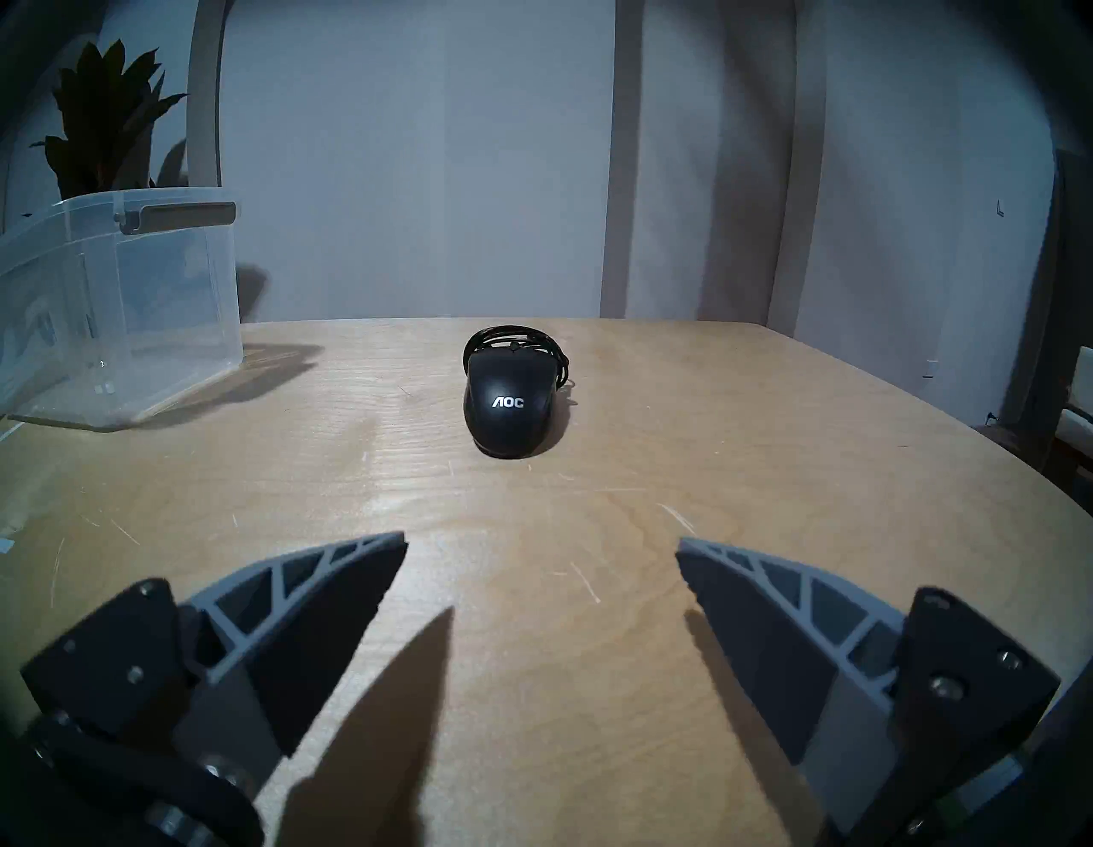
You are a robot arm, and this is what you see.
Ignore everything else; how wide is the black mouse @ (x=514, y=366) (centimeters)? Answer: 5.3
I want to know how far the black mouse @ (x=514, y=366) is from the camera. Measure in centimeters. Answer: 25.2
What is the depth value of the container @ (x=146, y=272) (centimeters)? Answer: 24.3
